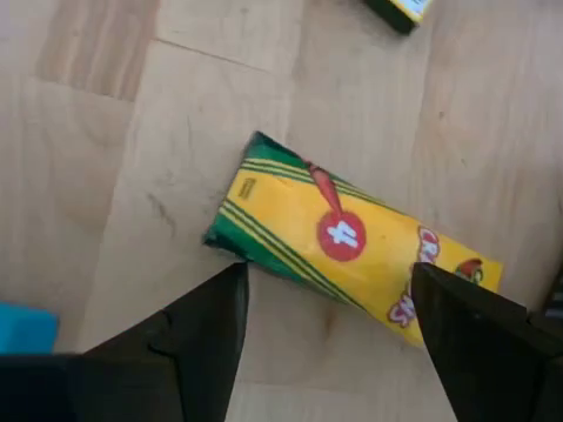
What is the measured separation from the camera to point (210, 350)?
74 mm

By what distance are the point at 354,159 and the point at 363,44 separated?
0.043m

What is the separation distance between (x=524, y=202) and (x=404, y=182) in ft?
0.181

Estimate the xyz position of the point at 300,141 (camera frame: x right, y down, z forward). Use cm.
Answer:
(0.7, -2.4, 13.0)

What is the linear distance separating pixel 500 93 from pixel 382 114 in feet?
0.179

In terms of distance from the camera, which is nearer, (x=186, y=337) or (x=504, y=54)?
(x=186, y=337)

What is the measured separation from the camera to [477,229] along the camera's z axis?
0.144m

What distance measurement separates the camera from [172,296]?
118 millimetres

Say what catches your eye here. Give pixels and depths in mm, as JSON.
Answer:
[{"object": "yellow crayon box", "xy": [353, 243], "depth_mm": 110}]

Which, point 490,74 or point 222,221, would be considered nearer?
point 222,221

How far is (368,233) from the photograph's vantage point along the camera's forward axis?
4.40 inches

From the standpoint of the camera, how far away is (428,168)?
141 millimetres

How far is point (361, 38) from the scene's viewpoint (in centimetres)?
13.8

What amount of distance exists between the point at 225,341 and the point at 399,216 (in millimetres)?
64

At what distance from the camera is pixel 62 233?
11.3 cm

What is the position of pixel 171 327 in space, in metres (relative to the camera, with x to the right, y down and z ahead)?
(-0.019, 0.020, 0.068)

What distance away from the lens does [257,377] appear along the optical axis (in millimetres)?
123

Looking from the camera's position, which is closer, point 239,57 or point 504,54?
point 239,57
